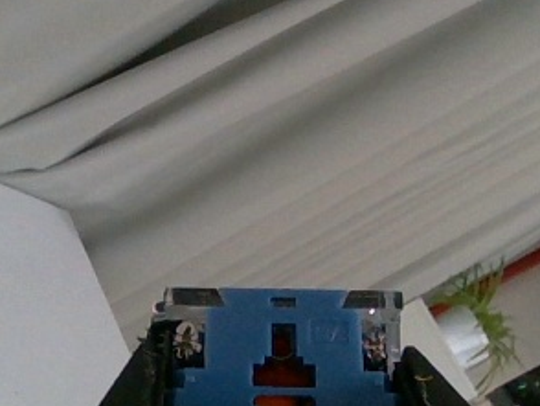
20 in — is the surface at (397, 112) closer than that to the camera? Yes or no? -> No.
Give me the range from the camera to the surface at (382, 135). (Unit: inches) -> 37.9 in.
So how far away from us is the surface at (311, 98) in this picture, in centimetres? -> 89.4 cm.
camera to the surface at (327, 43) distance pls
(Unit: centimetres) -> 75.3 cm.
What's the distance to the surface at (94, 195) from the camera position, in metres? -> 0.853 m.
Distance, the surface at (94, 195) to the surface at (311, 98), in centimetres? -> 28.5 cm.
